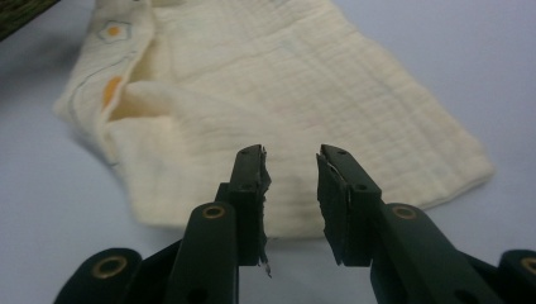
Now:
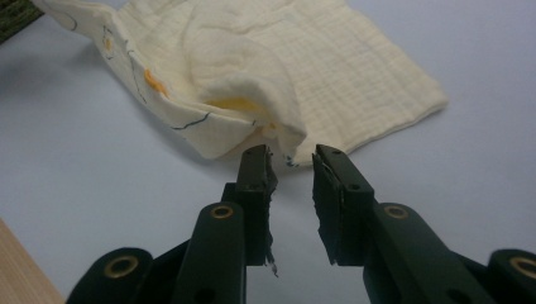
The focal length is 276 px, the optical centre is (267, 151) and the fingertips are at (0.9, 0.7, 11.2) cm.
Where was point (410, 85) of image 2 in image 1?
[442, 144]
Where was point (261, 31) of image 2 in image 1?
[251, 61]
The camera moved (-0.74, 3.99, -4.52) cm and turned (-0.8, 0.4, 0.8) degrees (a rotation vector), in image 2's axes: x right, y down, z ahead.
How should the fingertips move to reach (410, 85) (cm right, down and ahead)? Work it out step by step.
In image 1: (442, 144)
Lens distortion: small
With the camera's turn undone = (442, 144) rotated by (0.8, -0.4, -0.8) degrees = (439, 138)
Disparity in y = 138 − 85 = 53 px
Pixels from centre = 138 − 151 = -13 px
Depth = (focal length × move down − pixels from centre × move ahead) / disparity = (276 × 3.99 − (-13) × (-4.52)) / 53 = (1101.24 − 58.76) / 53 = 1042.48 / 53 = 19.7 cm
Right of the camera = (x − centre x) × depth / focal length = (410 − 267) × 19.7 / 276 = 10.2 cm
Down from the camera = (y − centre y) × depth / focal length = (85 − 151) × 19.7 / 276 = -4.7 cm
From the fingertips = (right, down, depth) − fingertips = (10.2, -4.7, 19.7) − (0.9, 0.7, 11.2) = (9.3, -5.4, 8.5) cm
Between the fingers? no
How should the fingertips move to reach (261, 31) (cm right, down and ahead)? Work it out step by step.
In image 1: (251, 61)
Lens distortion: small
With the camera's turn undone = (251, 61) rotated by (0.8, -0.4, -0.8) degrees = (248, 57)
Disparity in y = 57 − 31 = 26 px
Pixels from centre = 57 − 151 = -94 px
Depth = (focal length × move down − pixels from centre × move ahead) / disparity = (276 × 3.99 − (-94) × (-4.52)) / 26 = (1101.24 − 424.88) / 26 = 676.36 / 26 = 26.0 cm
Right of the camera = (x − centre x) × depth / focal length = (261 − 267) × 26.0 / 276 = -0.6 cm
Down from the camera = (y − centre y) × depth / focal length = (31 − 151) × 26.0 / 276 = -11.3 cm
From the fingertips = (right, down, depth) − fingertips = (-0.6, -11.3, 26.0) − (0.9, 0.7, 11.2) = (-1.5, -12.0, 14.8) cm
Between the fingers? no
